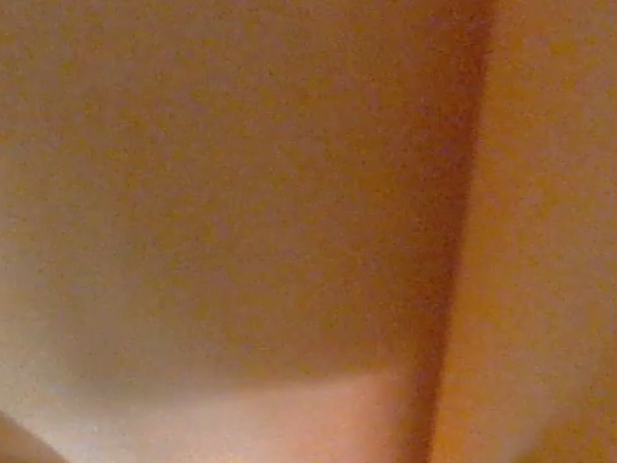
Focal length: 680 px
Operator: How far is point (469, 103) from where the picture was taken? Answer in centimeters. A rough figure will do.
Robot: Approx. 9 cm.
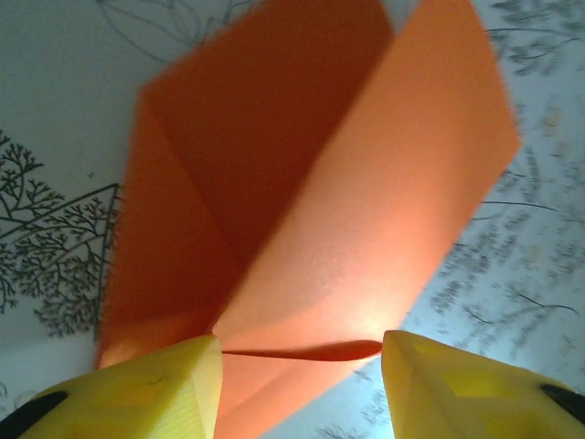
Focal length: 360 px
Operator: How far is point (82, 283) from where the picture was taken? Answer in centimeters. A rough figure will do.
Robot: Approx. 10 cm.
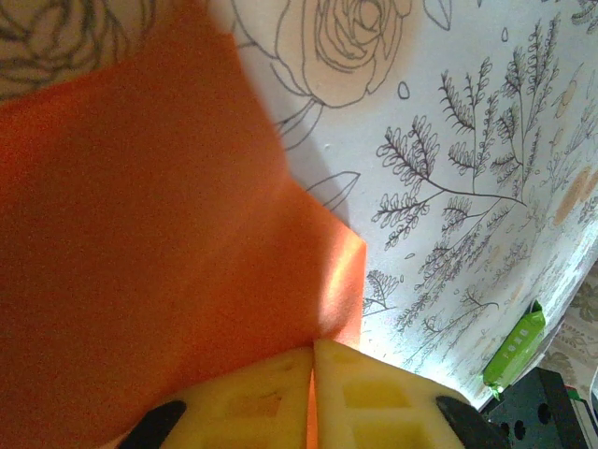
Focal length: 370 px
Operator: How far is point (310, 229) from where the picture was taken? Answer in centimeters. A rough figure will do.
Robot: Approx. 7 cm.
